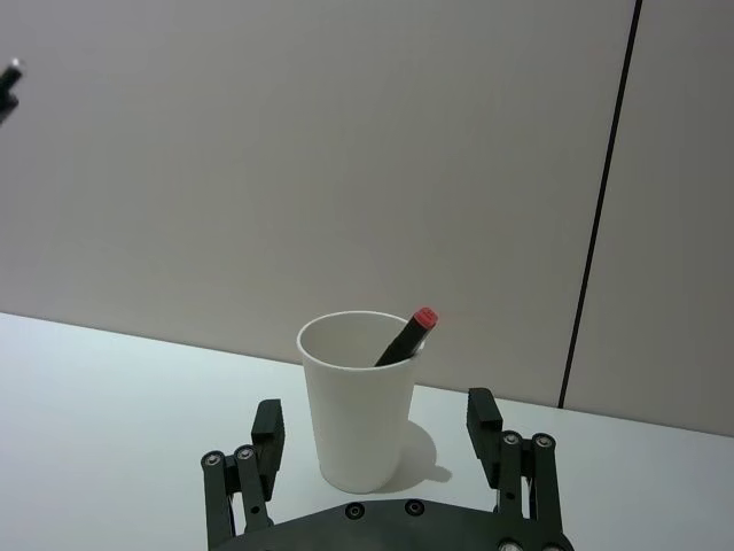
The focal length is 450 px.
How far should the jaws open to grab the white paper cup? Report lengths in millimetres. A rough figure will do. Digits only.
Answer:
66
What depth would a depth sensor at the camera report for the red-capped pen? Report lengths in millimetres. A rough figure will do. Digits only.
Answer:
272
